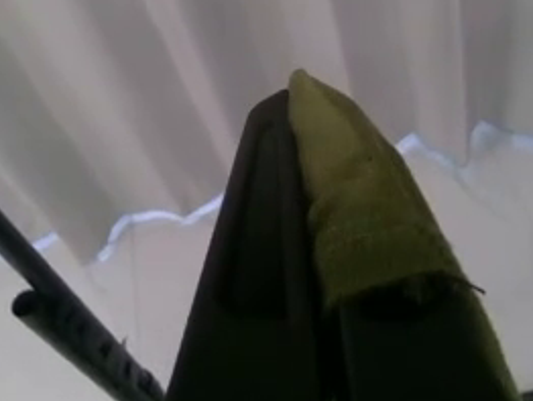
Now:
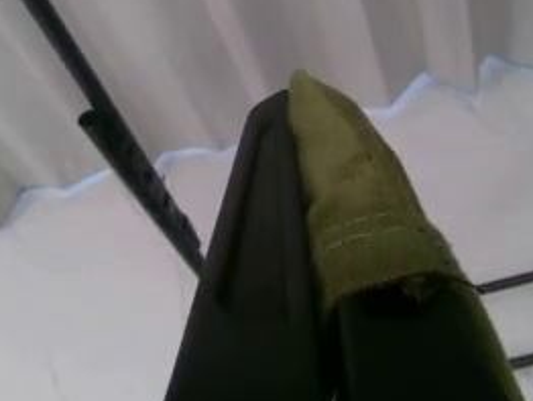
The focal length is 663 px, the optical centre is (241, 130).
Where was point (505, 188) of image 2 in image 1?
[503, 281]
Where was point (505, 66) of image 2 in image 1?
[499, 133]
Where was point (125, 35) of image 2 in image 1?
[80, 99]
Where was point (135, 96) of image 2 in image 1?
[91, 162]
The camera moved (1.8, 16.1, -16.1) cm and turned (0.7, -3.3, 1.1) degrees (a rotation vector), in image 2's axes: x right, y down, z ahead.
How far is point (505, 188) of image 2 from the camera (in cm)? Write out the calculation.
Match in image 1: (503, 281)
Lens distortion: small
Corrected for the turn = (503, 281) rotated by (-0.7, 3.3, -1.1) degrees = (552, 288)
Parallax in y = 288 - 188 = 100 px
Pixels from centre = 288 - 130 = 158 px
Depth = (focal length · move down - pixels from centre · move ahead) / parallax = (663 · 16.1 - 158 · (-16.1)) / 100 = (10674.3 - (-2543.8)) / 100 = 13218.1 / 100 = 132.2 cm
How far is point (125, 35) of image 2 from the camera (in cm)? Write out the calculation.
Match in image 1: (80, 99)
Lens distortion: small
Corrected for the turn = (80, 99) rotated by (-0.7, 3.3, -1.1) degrees = (120, 110)
Parallax in y = 110 - 35 = 75 px
Pixels from centre = 110 - 130 = -20 px
Depth = (focal length · move down - pixels from centre · move ahead) / parallax = (663 · 16.1 - (-20) · (-16.1)) / 75 = (10674.3 - 322) / 75 = 10352.3 / 75 = 138.0 cm
